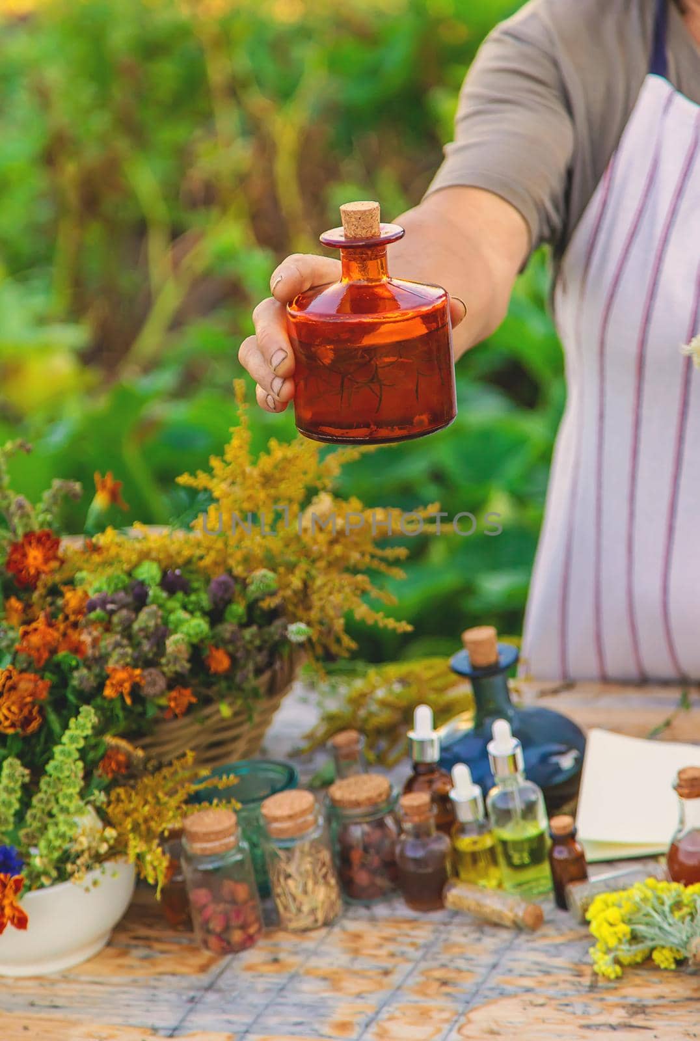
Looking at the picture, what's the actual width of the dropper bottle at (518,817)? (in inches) About 1.4 in
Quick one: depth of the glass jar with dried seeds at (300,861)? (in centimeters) About 127.5 cm
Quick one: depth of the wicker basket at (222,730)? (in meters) About 1.368 m
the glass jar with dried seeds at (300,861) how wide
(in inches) About 1.7 in
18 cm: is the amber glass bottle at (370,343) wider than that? No
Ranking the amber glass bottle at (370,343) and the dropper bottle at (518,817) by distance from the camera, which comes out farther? The dropper bottle
